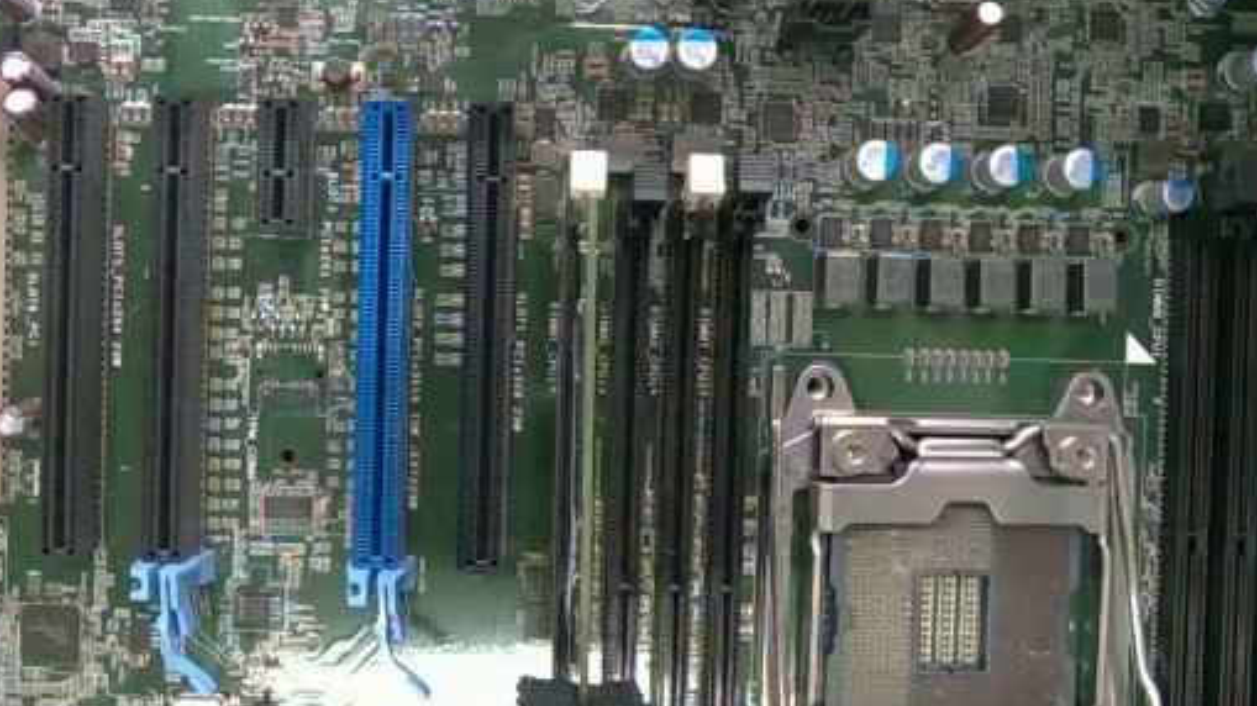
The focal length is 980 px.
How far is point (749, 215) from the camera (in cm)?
18.5
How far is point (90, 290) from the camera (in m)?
0.192
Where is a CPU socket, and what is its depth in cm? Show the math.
Location: (966, 685)
Endpoints: (762, 609), (1142, 623)
Size in the image = √((1142 − 762)² + (623 − 609)²) = 380 px
Real size ≈ 7.7 cm
Depth = focal length × real size ÷ size in the image = 980 × 7.7 ÷ 380 = 19.9 cm
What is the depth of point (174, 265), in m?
0.190
